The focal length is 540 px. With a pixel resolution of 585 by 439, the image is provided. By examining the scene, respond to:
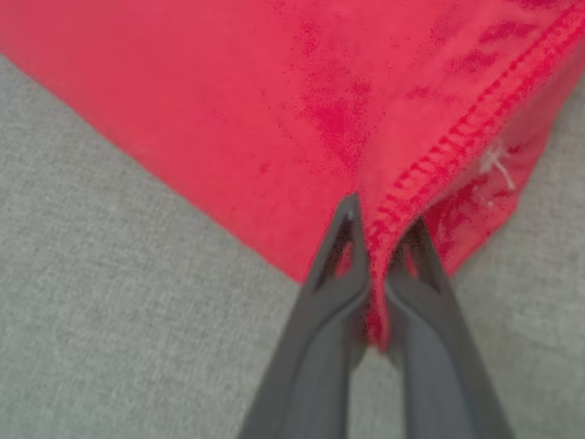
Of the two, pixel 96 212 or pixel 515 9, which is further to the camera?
pixel 96 212

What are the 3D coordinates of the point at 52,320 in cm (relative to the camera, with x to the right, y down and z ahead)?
(-7.1, 3.0, 17.5)

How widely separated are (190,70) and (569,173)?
0.128m

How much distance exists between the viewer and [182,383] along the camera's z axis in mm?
147

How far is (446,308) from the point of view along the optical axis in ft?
0.252

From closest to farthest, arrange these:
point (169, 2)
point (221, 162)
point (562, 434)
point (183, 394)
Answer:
point (562, 434) < point (183, 394) < point (221, 162) < point (169, 2)

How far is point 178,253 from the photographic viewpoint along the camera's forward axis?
6.32 inches

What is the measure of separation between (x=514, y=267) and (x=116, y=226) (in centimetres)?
12.0

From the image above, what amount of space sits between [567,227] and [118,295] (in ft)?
0.412

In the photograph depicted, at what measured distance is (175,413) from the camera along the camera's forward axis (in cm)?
14.5

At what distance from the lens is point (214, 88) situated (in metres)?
0.178

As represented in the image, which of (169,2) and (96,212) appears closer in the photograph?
(96,212)

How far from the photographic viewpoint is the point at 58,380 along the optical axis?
16.6 centimetres

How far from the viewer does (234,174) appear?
16.2 centimetres

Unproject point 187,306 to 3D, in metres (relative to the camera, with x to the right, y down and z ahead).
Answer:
(-0.028, 0.023, 0.154)

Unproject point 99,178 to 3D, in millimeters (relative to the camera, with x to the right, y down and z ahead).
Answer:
(-62, -14, 185)

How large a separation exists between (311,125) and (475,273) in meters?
0.066

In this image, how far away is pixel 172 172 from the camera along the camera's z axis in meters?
0.173

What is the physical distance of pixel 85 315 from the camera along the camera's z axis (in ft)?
0.557

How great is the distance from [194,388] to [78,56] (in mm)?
137

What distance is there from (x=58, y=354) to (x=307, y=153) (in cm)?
9.4

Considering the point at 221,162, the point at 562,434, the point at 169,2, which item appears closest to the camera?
the point at 562,434
